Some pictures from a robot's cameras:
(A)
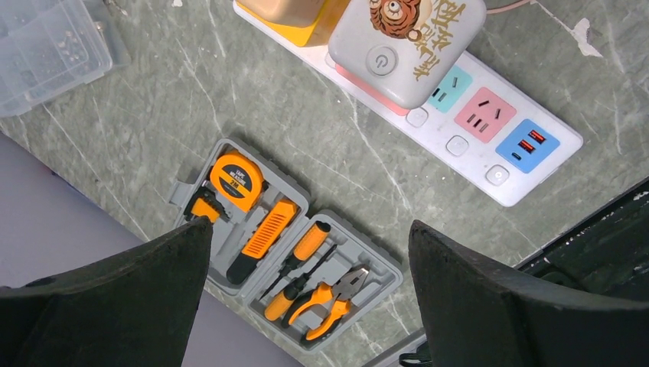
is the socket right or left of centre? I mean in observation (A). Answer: right
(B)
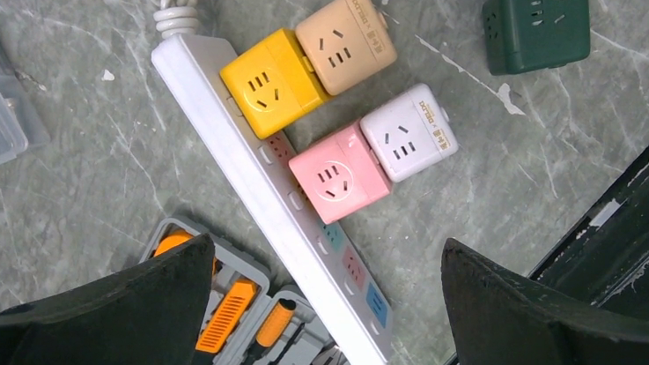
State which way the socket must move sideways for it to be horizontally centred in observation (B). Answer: right
